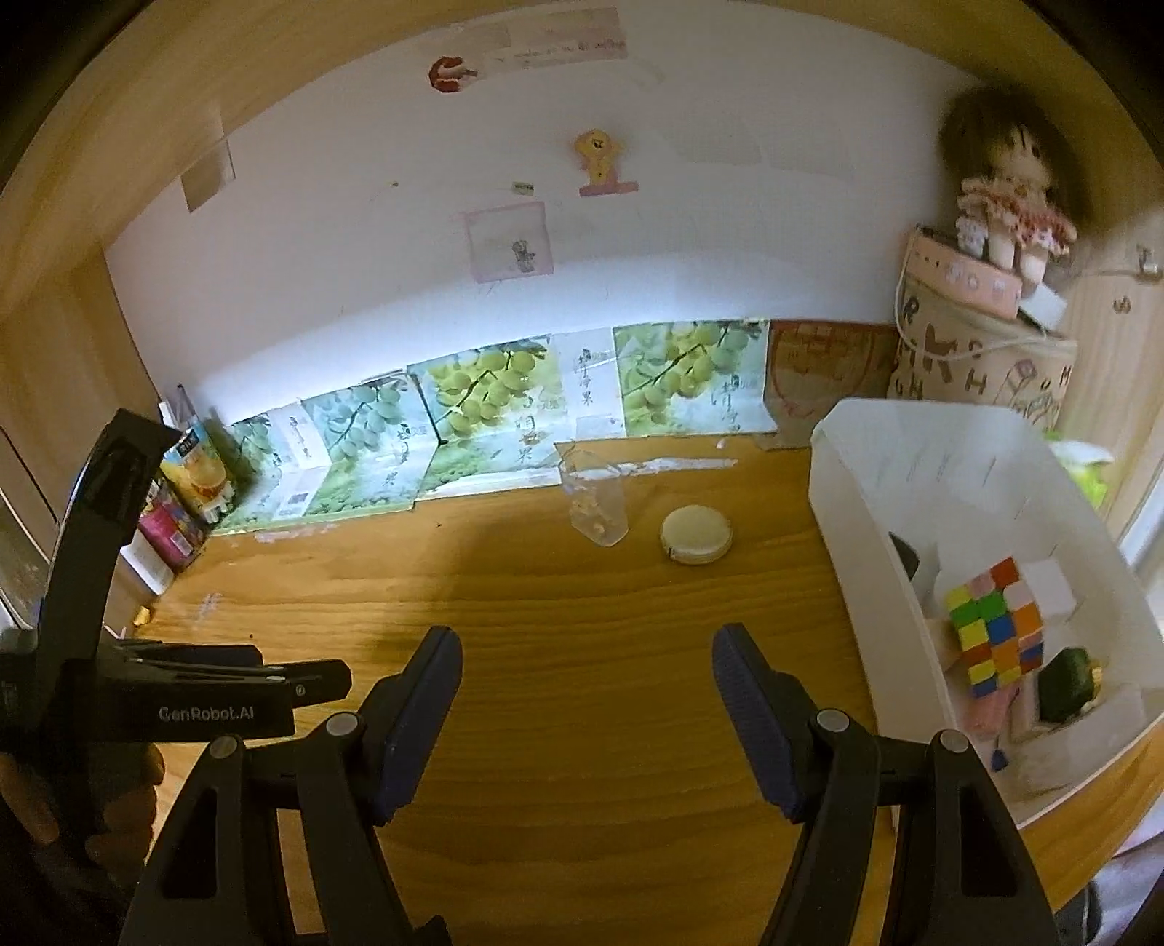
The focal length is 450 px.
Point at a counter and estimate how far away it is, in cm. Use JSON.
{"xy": [510, 583], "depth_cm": 33.5}
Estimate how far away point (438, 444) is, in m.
0.490
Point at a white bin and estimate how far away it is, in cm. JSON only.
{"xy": [866, 554], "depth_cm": 23.1}
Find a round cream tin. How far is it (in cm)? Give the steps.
Pixel: (695, 535)
Edge pixels: (660, 535), (732, 535)
Size in pixels = 732 − 660 = 72 px
Actual size ≈ 5.4 cm
Depth = focal length × actual size / size in pixels = 450 × 5.4 / 72 = 33.8 cm
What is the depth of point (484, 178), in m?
0.301
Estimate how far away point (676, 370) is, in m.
0.436
